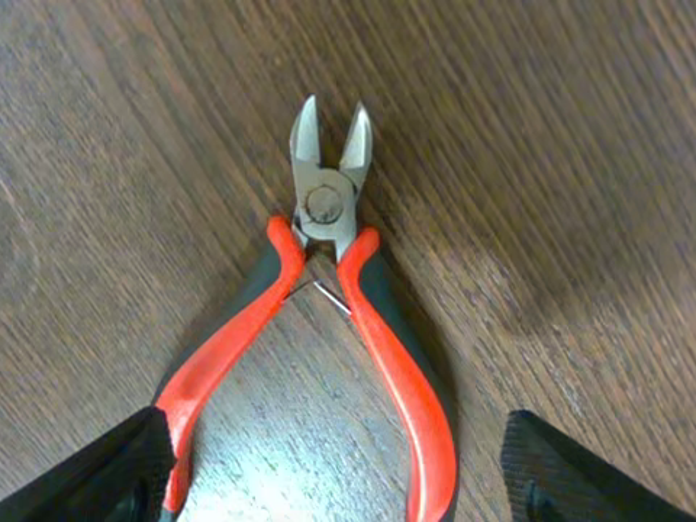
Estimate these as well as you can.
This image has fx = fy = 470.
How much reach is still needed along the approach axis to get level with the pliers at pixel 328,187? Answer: 1.0 inches
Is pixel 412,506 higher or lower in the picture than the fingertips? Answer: lower
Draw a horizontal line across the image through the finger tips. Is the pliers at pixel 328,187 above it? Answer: yes
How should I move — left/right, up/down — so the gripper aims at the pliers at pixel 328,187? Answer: 0.0 inches to the left; 1.7 inches up
